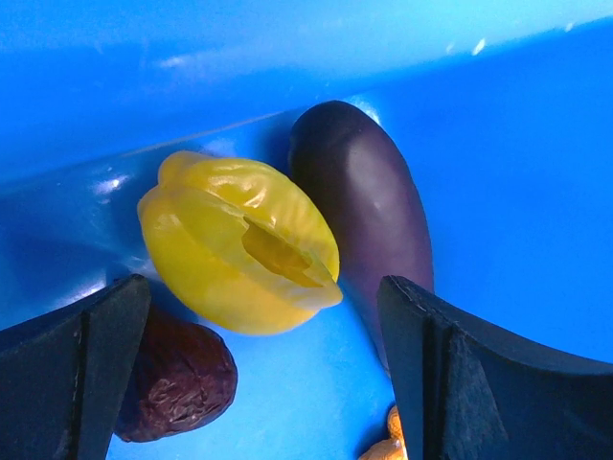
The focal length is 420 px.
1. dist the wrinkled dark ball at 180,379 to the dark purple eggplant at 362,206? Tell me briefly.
It's about 3.6 inches.
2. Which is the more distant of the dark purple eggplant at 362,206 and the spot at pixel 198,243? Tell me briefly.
My answer is the dark purple eggplant at 362,206.
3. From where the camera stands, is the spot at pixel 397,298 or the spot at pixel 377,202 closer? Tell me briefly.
That's the spot at pixel 397,298.
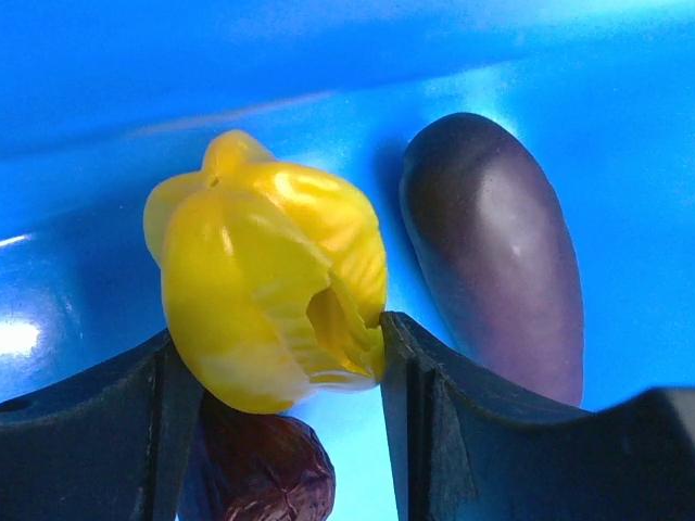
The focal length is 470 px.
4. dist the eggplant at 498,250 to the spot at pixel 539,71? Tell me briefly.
It's about 3.2 inches.
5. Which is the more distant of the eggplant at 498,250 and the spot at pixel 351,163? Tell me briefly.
My answer is the spot at pixel 351,163.
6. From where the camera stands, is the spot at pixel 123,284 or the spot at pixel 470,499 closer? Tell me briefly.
That's the spot at pixel 470,499.
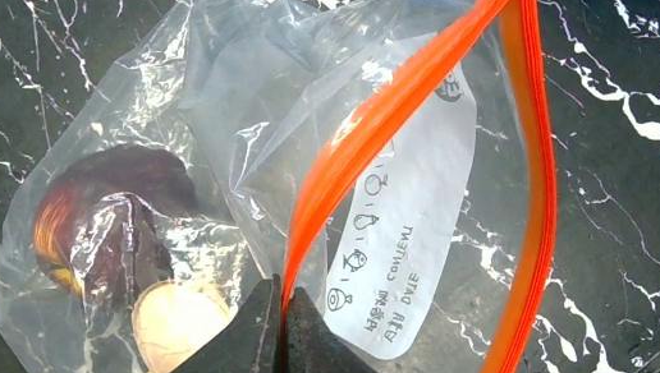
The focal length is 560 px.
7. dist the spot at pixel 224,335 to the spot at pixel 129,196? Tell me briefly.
It's about 9.2 inches.
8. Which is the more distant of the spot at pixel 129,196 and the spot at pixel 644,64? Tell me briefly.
My answer is the spot at pixel 644,64.
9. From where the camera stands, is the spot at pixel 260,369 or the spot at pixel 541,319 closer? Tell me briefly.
That's the spot at pixel 260,369.
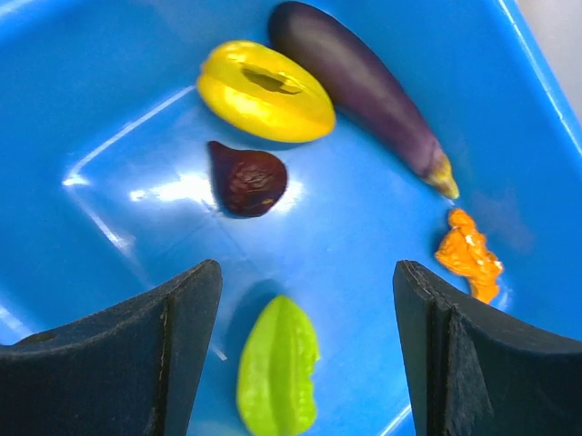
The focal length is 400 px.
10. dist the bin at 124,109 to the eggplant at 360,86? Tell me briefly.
It's about 6.4 inches.
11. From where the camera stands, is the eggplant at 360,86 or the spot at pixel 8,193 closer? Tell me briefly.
That's the spot at pixel 8,193.
